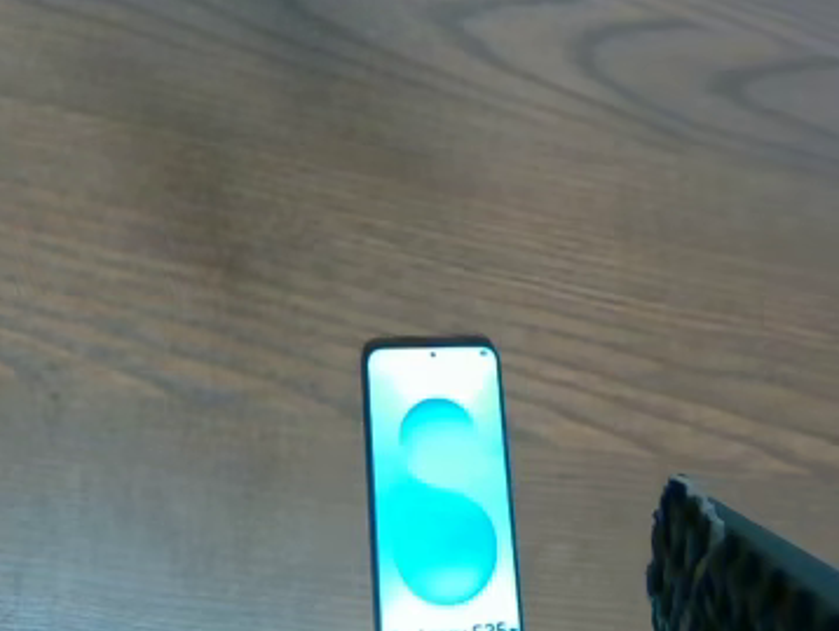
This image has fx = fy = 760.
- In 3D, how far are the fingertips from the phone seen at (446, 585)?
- 0.316 m
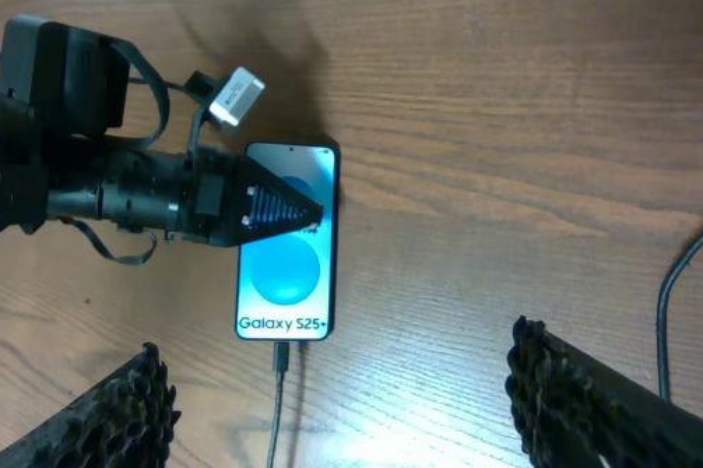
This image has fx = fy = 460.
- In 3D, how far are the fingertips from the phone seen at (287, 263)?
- 0.277 m
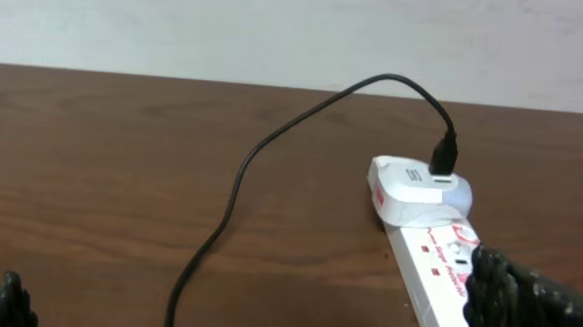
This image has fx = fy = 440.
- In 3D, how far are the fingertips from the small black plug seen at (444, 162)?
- 0.290 m
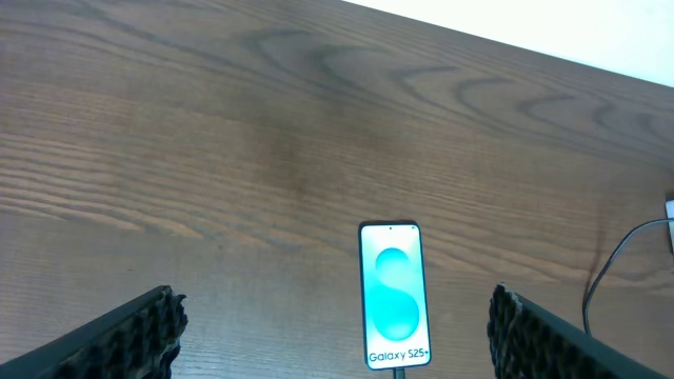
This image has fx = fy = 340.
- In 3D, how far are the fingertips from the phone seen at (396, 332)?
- 0.316 m
